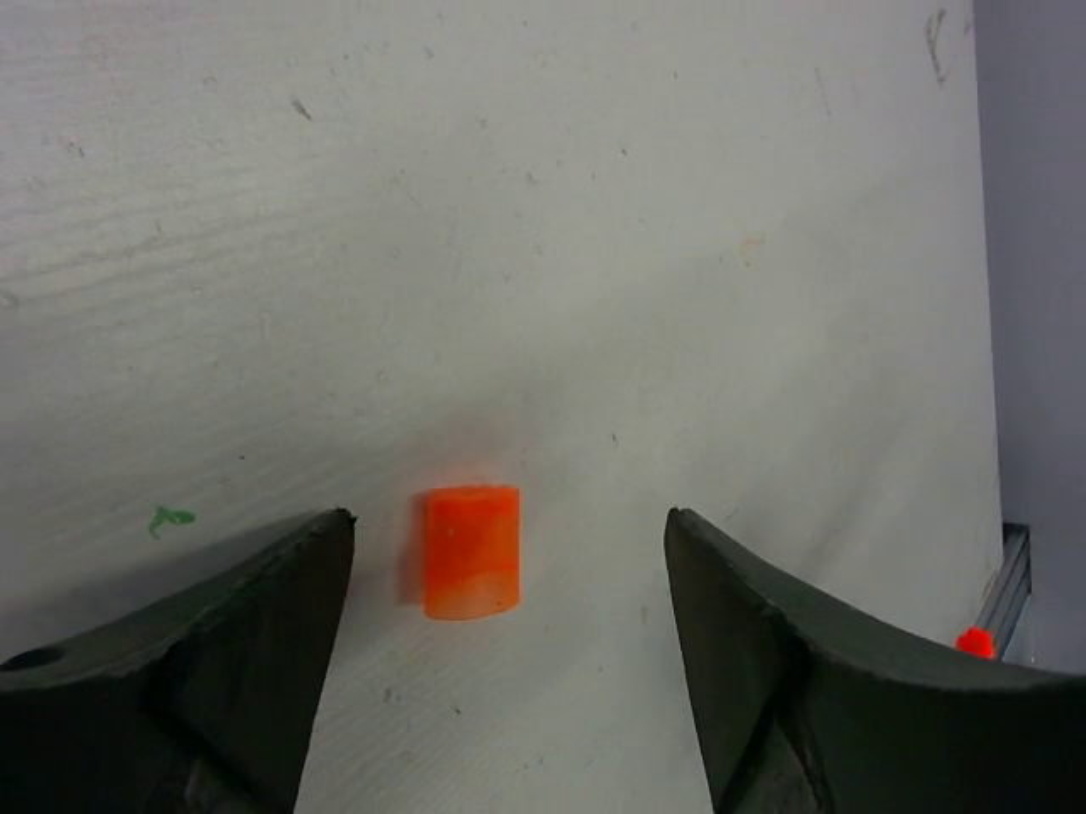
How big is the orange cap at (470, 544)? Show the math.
Actual size ~ 3.2 cm
Opposite edges: (470, 487), (470, 618)
Size in the image = 618 - 487 = 131 px
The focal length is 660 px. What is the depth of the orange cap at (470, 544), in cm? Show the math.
Distance from the camera = focal length * actual size / size in the image = 660 * 3.2 / 131 = 16.1 cm
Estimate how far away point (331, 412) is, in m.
0.149
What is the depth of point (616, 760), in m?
0.224
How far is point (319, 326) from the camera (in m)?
0.146
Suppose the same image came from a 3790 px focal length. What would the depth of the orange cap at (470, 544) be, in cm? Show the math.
Distance from the camera = focal length * actual size / size in the image = 3790 * 3.2 / 131 = 92.6 cm
